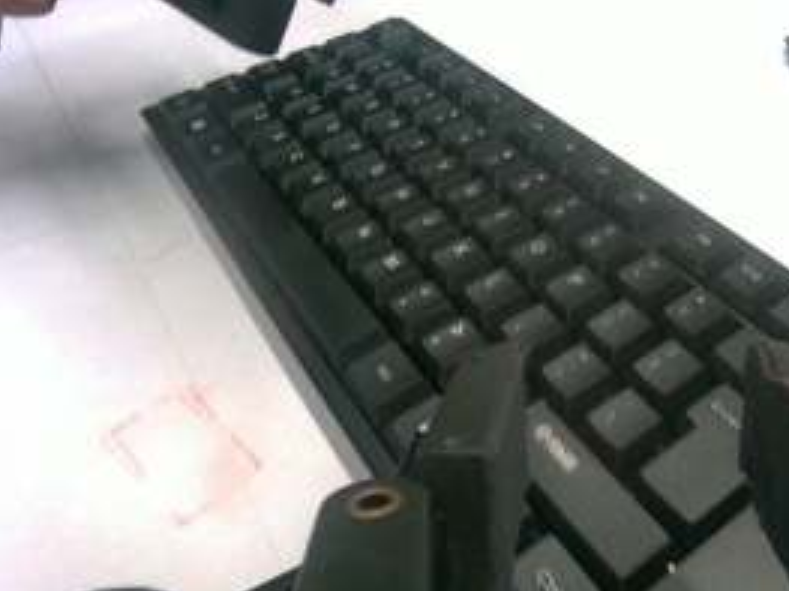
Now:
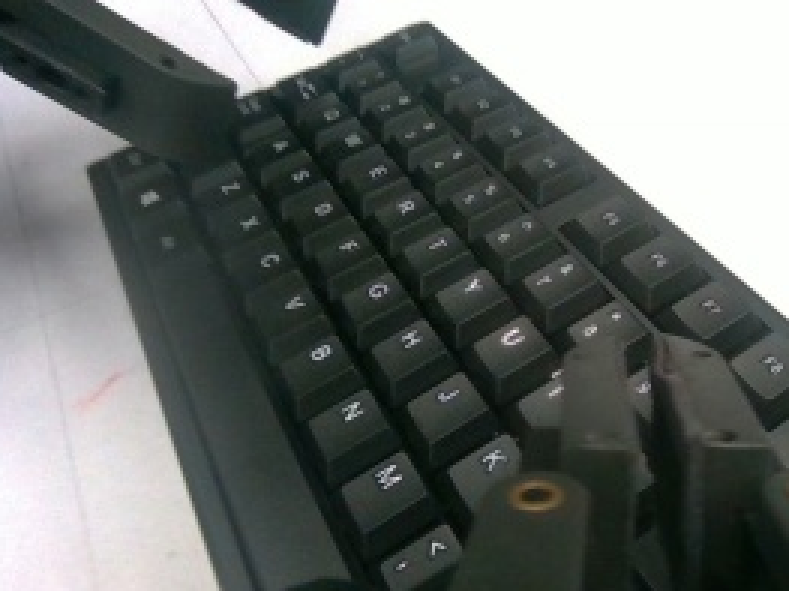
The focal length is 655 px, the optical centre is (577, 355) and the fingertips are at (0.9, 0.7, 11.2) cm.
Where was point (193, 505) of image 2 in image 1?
[248, 310]
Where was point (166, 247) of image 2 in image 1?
[216, 152]
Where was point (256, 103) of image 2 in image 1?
[274, 67]
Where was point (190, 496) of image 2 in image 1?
[245, 305]
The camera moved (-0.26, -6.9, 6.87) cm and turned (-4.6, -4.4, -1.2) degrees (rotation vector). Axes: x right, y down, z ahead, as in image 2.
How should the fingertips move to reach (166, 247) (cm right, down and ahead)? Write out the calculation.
Same point in image 1: (216, 152)
Lens distortion: small
Corrected for the turn = (216, 152) rotated by (4.6, 4.4, 1.2) degrees = (275, 95)
Parallax in y = 95 - 247 = -152 px
Pixels from centre = 95 - 355 = -260 px
Depth = (focal length · move down - pixels from centre · move ahead) / parallax = (655 · (-6.9) - (-260) · 6.87) / (-152) = (-4519.5 - (-1786.2)) / (-152) = -2733.3 / (-152) = 18.0 cm
Right of the camera = (x - centre x) · depth / focal length = (166 - 577) · 18.0 / 655 = -11.3 cm
Down from the camera = (y - centre y) · depth / focal length = (247 - 355) · 18.0 / 655 = -3.0 cm
From the fingertips = (right, down, depth) - fingertips = (-11.3, -3.0, 18.0) - (0.9, 0.7, 11.2) = (-12.2, -3.7, 6.8) cm
Would the fingertips close on that exact spot? no
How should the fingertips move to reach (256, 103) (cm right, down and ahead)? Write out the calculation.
Same point in image 1: (274, 67)
Lens distortion: small
Corrected for the turn = (274, 67) rotated by (4.6, 4.4, 1.2) degrees = (329, 6)
Parallax in y = 6 - 103 = -97 px
Pixels from centre = 6 - 355 = -349 px
Depth = (focal length · move down - pixels from centre · move ahead) / parallax = (655 · (-6.9) - (-349) · 6.87) / (-97) = (-4519.5 - (-2397.63)) / (-97) = -2121.87 / (-97) = 21.9 cm
Right of the camera ≈ -10.9 cm
Down from the camera ≈ -8.5 cm
From the fingertips = (right, down, depth) - fingertips = (-10.9, -8.5, 21.9) - (0.9, 0.7, 11.2) = (-11.8, -9.2, 10.7) cm
Would the fingertips close on that exact spot? no
